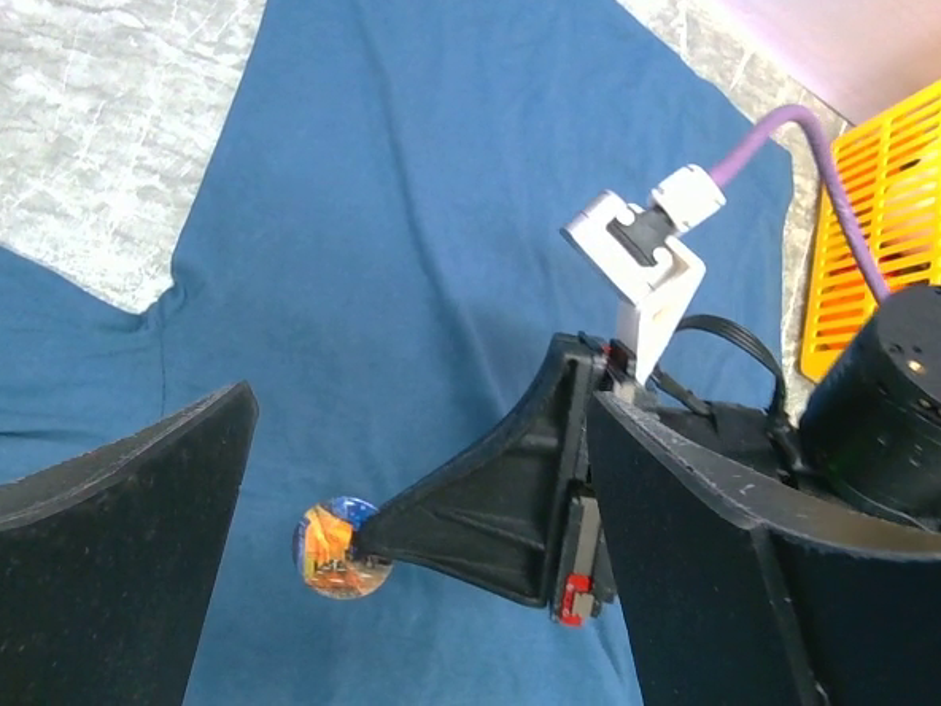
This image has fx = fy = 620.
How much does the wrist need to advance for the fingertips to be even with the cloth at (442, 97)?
about 299 mm

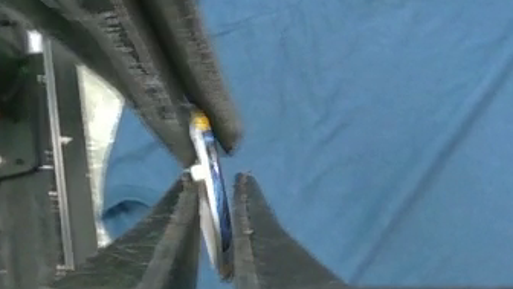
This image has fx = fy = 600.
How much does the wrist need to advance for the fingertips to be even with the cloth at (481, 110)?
about 247 mm

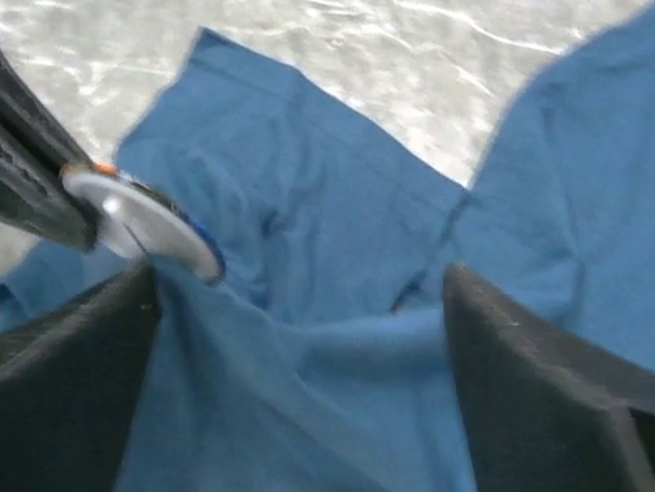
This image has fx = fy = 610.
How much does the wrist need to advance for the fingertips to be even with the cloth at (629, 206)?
about 106 mm

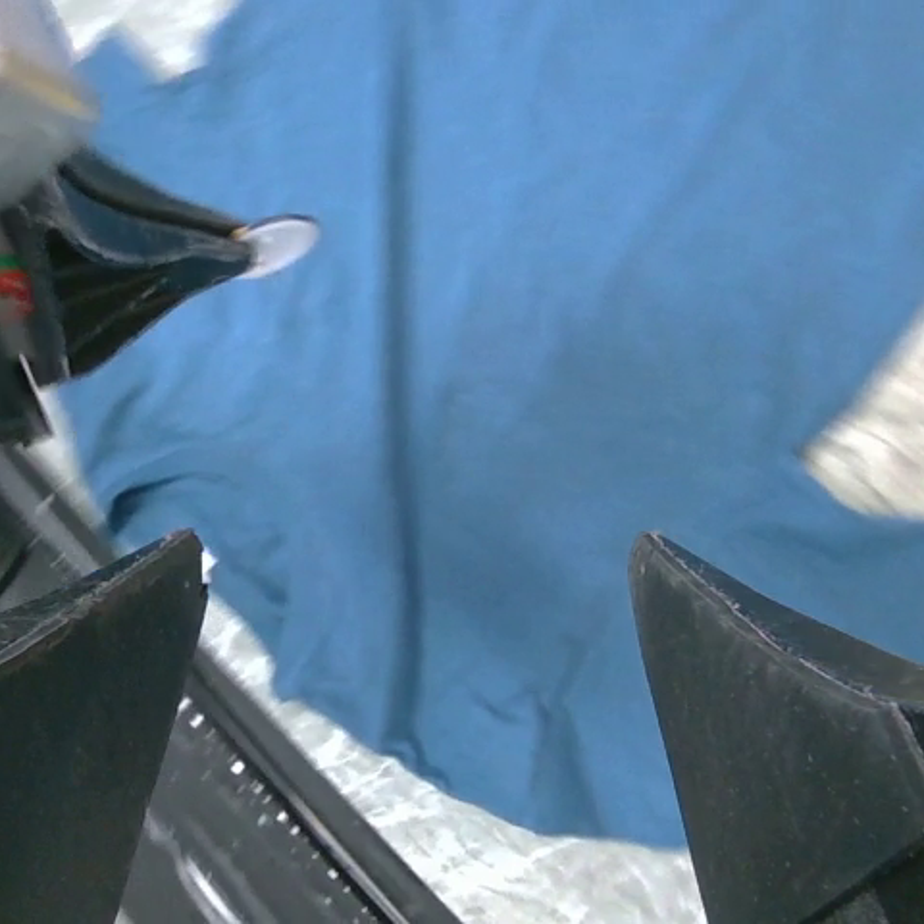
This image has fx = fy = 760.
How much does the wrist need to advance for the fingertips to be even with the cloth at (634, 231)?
about 272 mm

